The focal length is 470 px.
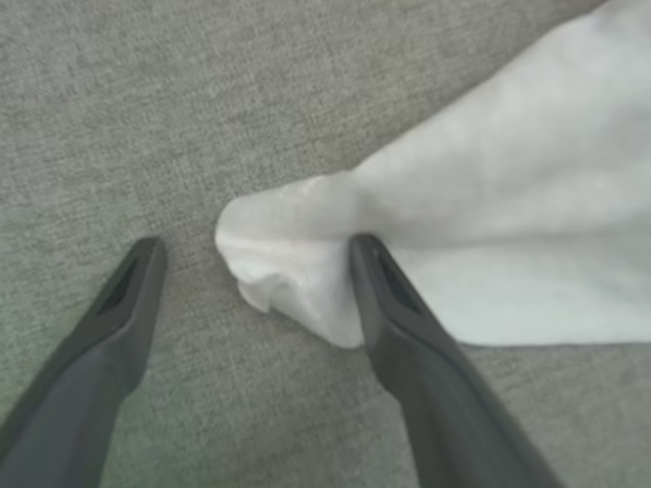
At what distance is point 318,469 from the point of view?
96 mm

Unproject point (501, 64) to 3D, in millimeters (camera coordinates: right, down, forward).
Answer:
(39, -41, 112)

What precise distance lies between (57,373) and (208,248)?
3.7cm

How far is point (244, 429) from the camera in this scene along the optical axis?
3.64 inches

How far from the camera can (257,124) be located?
0.315ft

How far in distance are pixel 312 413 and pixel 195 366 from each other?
2.5 cm

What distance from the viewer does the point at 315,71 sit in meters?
0.10

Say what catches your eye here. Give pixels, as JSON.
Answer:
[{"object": "white sleeve", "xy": [587, 226]}]

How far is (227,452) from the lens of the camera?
91 mm

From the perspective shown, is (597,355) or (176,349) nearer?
(176,349)

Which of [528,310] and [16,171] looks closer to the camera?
[16,171]

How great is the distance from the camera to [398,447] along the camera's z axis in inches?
3.98

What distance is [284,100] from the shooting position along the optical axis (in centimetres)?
9.8

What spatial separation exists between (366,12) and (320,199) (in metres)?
0.04

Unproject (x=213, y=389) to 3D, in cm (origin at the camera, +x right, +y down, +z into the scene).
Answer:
(-2.2, 2.8, 9.1)

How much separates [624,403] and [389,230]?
2.61 inches

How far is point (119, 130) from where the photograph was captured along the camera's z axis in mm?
89
